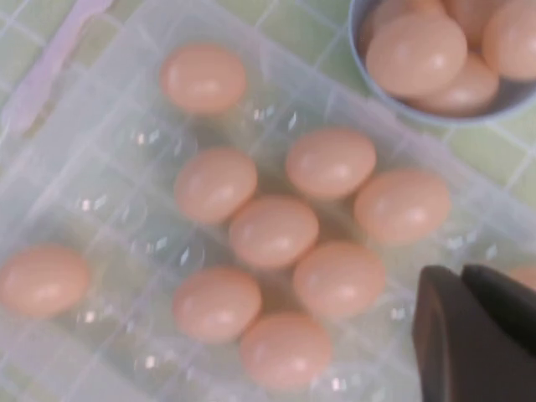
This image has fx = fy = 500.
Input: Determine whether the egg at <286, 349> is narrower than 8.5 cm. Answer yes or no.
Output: yes
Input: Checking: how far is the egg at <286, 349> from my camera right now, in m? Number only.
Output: 0.280
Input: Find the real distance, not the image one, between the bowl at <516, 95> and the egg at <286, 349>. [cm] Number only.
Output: 18.8
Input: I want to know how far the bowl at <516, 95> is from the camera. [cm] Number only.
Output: 27.9
